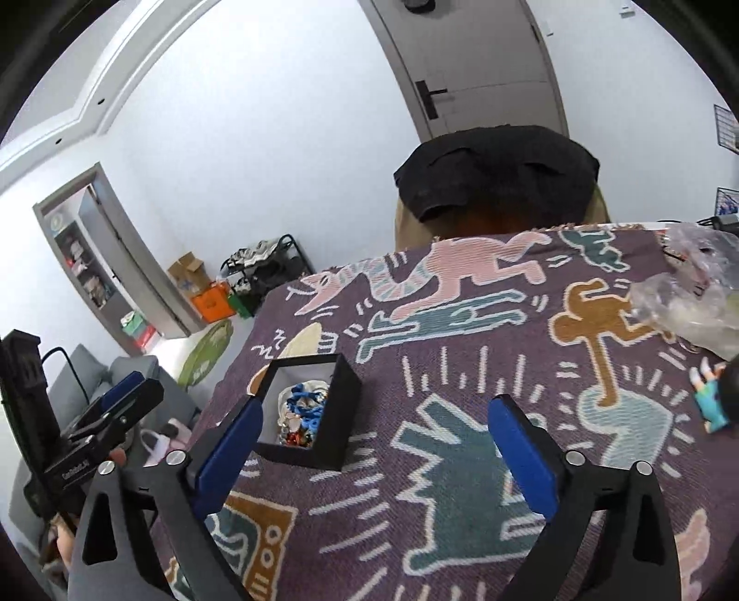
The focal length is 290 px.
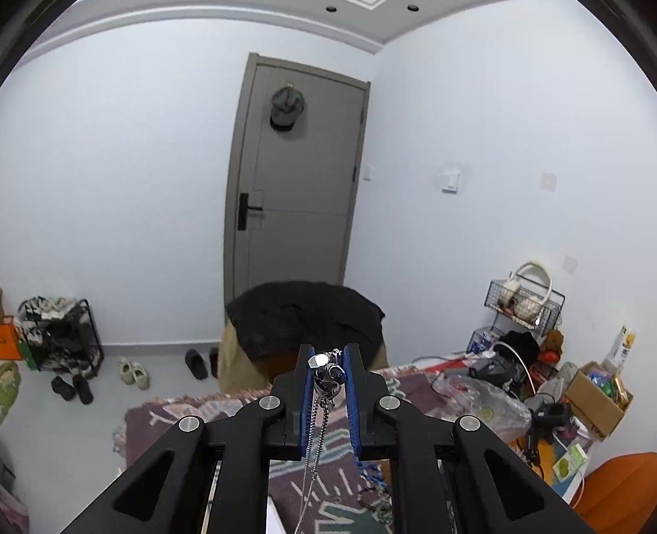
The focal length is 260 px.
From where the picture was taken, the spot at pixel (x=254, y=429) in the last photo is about six centimetres away.
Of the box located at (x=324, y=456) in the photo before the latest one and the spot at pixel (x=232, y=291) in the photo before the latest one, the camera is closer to the box located at (x=324, y=456) in the photo before the latest one.
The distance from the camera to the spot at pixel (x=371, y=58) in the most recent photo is one hundred fifty-one centimetres.
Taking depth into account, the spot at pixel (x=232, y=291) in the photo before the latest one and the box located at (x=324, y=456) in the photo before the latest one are two hundred twenty centimetres apart.
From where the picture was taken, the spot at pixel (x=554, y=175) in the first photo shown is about forty-five centimetres away.
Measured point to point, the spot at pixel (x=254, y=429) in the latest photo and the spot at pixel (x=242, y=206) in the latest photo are one hundred sixty-three centimetres apart.
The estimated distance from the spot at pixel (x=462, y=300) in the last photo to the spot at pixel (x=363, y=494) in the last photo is ninety-two centimetres.
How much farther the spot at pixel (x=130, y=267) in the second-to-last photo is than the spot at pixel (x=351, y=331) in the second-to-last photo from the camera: one hundred fifty-eight centimetres.
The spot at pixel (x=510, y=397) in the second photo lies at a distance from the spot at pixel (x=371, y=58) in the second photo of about two hundred sixteen centimetres.
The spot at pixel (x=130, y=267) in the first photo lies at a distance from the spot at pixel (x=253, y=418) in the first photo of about three hundred seven centimetres.
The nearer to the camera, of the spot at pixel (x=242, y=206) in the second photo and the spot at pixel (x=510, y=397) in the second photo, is the spot at pixel (x=510, y=397) in the second photo.
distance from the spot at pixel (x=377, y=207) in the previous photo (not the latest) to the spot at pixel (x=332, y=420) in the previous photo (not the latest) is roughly one hundred sixty-three centimetres
